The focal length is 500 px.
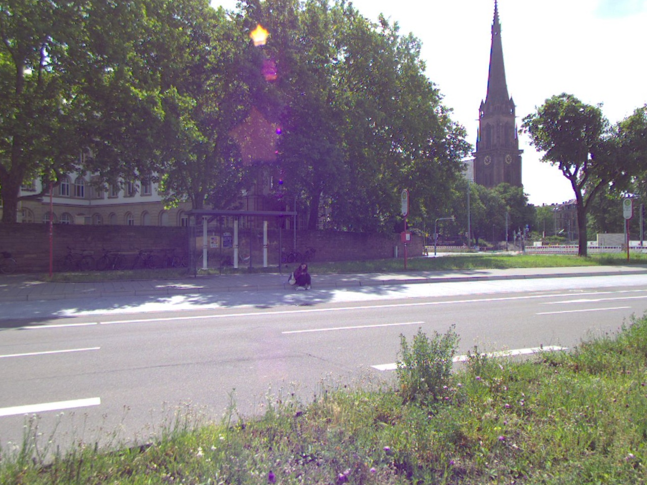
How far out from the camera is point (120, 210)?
59530mm

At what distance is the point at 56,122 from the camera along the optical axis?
17358 mm

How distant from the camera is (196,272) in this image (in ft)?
65.6

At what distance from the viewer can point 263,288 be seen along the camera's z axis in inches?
641

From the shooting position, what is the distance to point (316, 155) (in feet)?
92.0

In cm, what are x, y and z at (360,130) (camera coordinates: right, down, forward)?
(252, -753, 3495)

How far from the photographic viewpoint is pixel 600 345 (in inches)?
258

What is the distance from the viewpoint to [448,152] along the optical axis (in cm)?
4710

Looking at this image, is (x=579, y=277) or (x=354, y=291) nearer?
(x=354, y=291)

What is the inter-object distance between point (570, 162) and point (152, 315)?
3461 centimetres

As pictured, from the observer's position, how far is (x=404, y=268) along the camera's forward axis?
22065 mm

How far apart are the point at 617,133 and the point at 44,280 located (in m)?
34.2

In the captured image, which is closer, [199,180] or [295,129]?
[199,180]

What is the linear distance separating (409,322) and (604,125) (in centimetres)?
3139

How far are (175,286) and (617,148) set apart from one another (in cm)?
3049

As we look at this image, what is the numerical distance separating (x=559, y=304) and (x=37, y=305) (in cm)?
1277

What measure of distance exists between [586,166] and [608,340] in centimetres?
3242

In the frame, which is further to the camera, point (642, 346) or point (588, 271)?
point (588, 271)

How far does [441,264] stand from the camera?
2393 cm

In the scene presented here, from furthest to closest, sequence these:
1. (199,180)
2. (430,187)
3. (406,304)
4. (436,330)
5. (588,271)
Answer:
(430,187)
(199,180)
(588,271)
(406,304)
(436,330)

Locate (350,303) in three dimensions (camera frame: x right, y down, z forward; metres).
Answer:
(0.68, 1.51, 13.03)

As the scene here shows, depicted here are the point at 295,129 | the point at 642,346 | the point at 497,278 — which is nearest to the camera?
the point at 642,346

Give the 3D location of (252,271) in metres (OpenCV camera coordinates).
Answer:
(-2.91, 1.15, 20.10)
